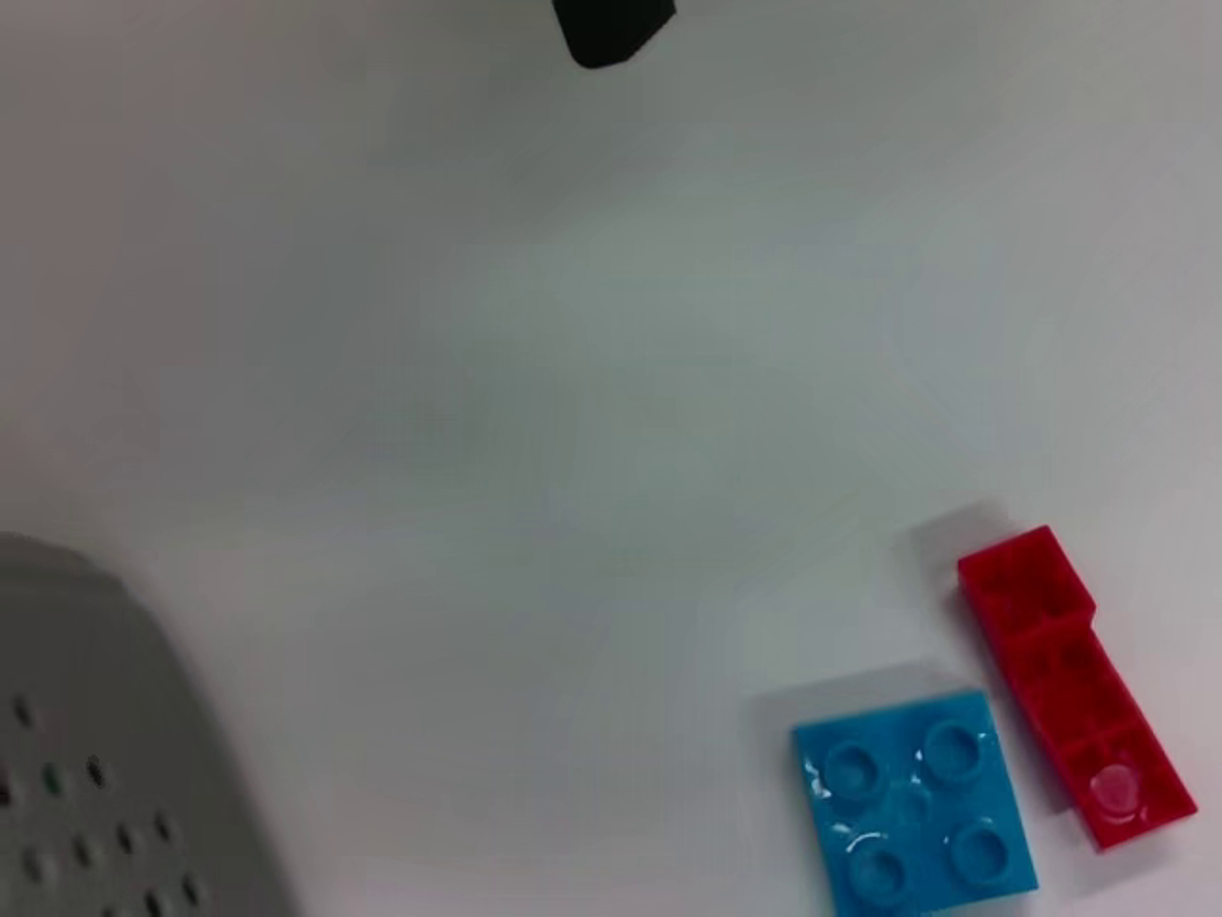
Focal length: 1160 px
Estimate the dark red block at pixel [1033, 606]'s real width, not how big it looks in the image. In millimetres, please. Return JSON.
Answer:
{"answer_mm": 16}
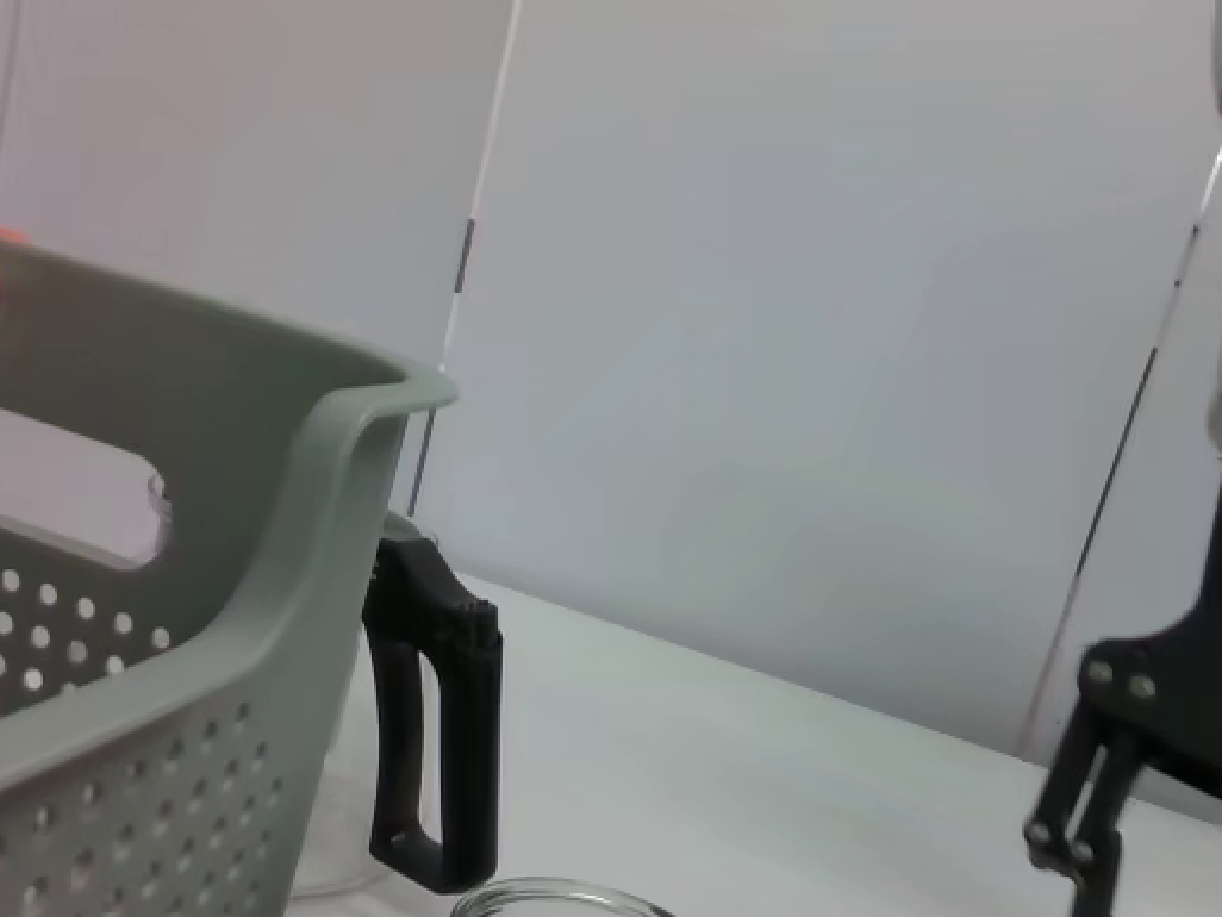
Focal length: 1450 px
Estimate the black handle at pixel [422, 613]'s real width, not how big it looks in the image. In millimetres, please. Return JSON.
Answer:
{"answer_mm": 39}
